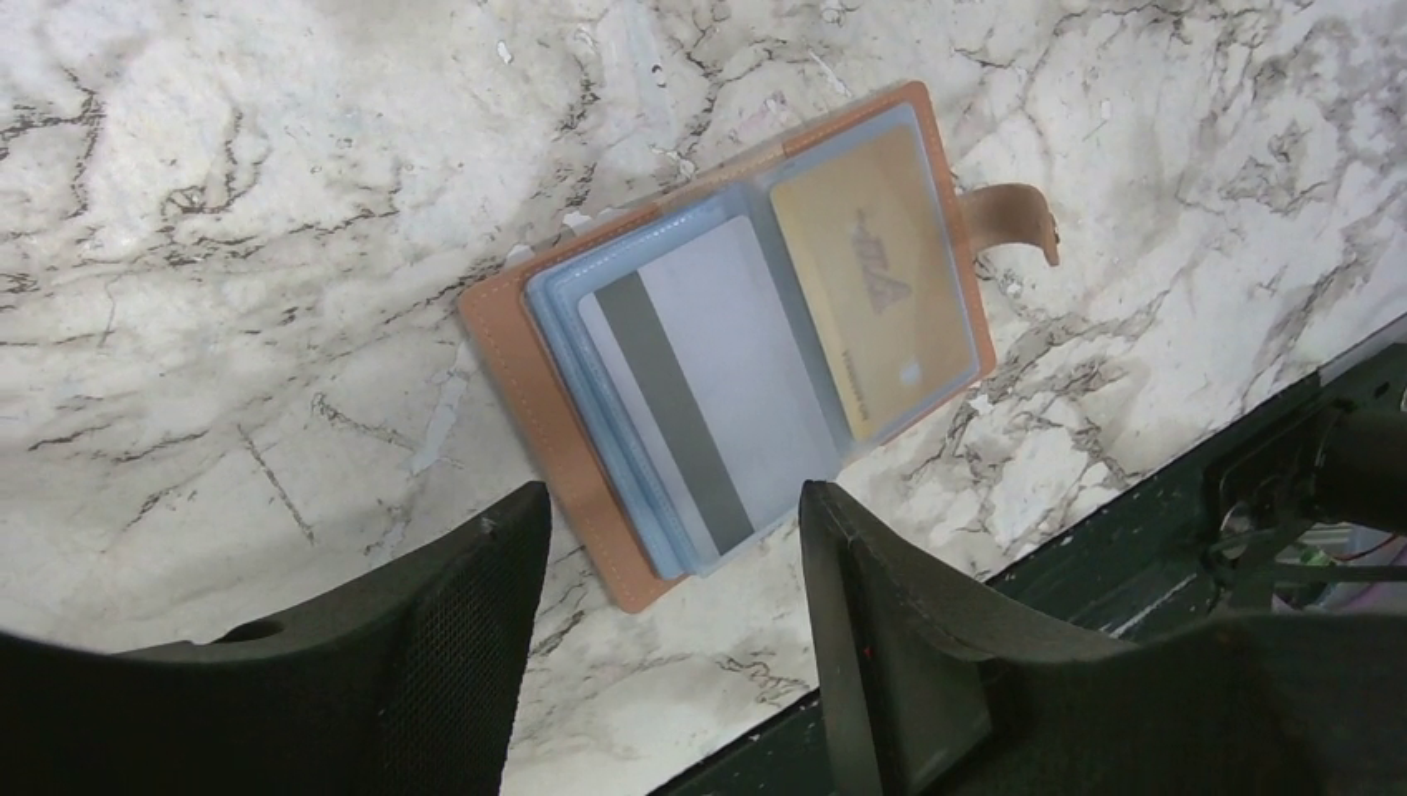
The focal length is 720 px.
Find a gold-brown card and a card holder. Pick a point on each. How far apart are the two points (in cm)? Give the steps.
Gold-brown card: at (856, 211), depth ≈ 21.3 cm
Card holder: at (754, 324), depth ≈ 20.2 cm
Difference across the image ≈ 4.7 cm
Depth difference = 21.3 − 20.2 = 1.1 cm
Straight-line distance = √(difference across the image² + depth difference²) = √(4.7² + 1.1²) = 4.8 cm
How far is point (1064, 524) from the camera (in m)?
0.305
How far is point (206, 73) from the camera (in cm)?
14.7
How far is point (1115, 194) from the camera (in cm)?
28.4
